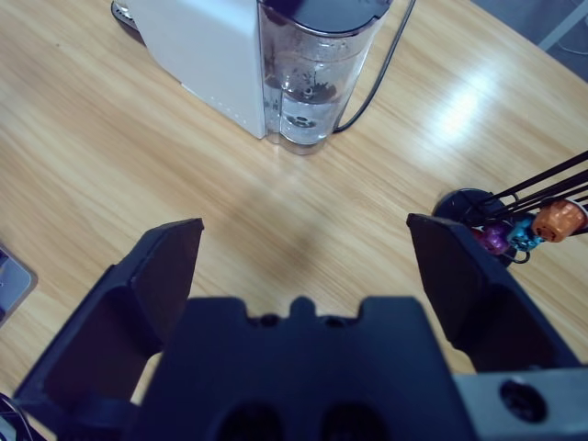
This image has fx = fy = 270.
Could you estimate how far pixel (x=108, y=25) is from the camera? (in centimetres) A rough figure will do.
About 36 cm from the camera.
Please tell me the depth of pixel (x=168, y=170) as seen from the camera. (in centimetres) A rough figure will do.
Maybe 32 cm.
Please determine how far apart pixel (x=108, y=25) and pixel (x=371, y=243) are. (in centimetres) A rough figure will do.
Somewhere around 45 cm.
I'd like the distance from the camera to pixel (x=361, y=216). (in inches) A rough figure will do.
Maybe 13 in.
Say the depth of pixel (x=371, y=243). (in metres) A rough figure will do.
Around 0.33 m.
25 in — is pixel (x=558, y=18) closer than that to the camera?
No
